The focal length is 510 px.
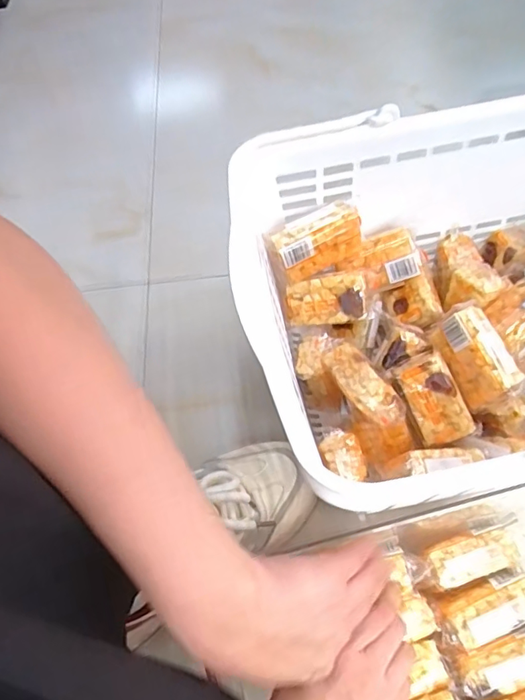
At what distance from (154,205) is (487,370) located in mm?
505

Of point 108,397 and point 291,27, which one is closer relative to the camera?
point 108,397

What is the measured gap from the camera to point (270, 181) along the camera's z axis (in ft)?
1.46

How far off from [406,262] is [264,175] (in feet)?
0.52

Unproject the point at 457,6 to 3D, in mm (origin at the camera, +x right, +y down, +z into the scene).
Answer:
(338, -596, 875)

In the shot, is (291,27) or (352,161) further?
(291,27)

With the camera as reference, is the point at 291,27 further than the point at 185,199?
Yes

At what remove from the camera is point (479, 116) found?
0.43 m

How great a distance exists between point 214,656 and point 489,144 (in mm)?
453

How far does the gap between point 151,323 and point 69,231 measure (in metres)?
0.19

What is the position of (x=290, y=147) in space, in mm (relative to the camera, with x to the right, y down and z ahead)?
(23, -169, 423)

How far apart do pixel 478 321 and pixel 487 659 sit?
0.856ft

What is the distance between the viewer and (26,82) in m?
0.90

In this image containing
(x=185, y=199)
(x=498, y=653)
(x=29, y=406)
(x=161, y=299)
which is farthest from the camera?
(x=185, y=199)

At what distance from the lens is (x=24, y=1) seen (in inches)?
38.93

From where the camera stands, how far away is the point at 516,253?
517 millimetres

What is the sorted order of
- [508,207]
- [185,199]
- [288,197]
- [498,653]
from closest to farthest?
[498,653], [288,197], [508,207], [185,199]

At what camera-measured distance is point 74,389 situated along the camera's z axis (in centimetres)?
22.1

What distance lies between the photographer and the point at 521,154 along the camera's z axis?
469mm

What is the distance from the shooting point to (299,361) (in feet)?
1.59

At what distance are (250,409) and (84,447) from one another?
0.34 metres

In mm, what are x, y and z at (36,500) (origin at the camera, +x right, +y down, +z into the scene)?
(-95, 63, 217)

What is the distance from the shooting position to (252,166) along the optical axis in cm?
42.6
